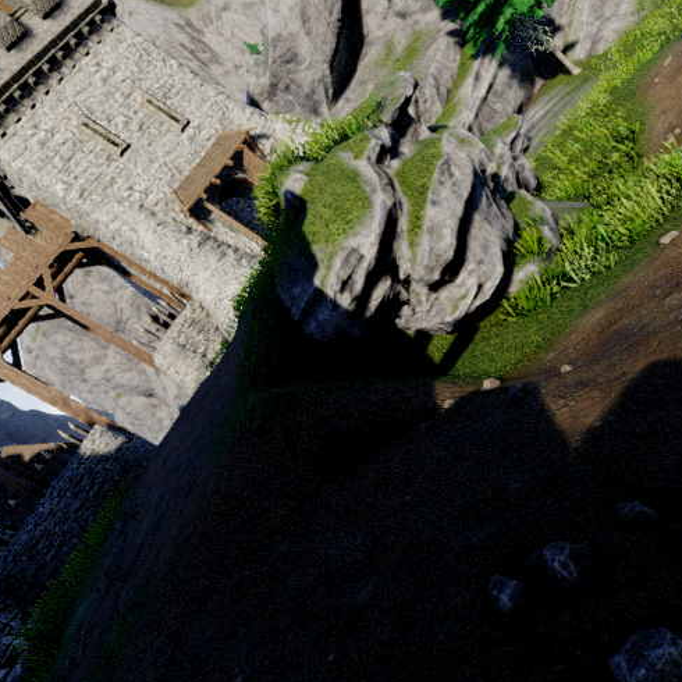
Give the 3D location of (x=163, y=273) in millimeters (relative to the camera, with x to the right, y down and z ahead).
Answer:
(-8981, -3400, 22129)

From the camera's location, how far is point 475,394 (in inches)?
286

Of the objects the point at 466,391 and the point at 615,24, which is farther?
the point at 615,24

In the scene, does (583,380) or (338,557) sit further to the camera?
(583,380)

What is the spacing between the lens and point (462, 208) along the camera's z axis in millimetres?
9080

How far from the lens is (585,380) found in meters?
5.33

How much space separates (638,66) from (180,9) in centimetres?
4838

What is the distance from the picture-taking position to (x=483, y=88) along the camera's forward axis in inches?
1033

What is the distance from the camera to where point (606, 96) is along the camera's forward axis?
58.1 feet

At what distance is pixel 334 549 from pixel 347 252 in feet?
17.9

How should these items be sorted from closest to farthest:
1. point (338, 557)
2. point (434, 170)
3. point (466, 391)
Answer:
point (338, 557) < point (466, 391) < point (434, 170)

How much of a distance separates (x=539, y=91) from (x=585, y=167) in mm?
15529

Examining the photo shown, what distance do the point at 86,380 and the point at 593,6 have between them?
267 feet

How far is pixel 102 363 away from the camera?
192 feet

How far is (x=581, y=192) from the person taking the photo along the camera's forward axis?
15305 mm

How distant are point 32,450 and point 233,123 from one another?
82.1 ft

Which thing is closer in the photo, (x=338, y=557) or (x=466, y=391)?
(x=338, y=557)

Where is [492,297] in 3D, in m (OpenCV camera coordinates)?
(3.41, -1.00, 10.28)

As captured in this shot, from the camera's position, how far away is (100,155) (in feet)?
69.4

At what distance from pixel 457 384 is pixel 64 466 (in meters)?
20.2

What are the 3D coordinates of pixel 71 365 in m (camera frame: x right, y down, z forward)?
(-45.15, 4.08, 72.77)

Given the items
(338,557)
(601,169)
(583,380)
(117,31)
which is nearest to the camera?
(338,557)

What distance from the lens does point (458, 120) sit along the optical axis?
86.2 ft
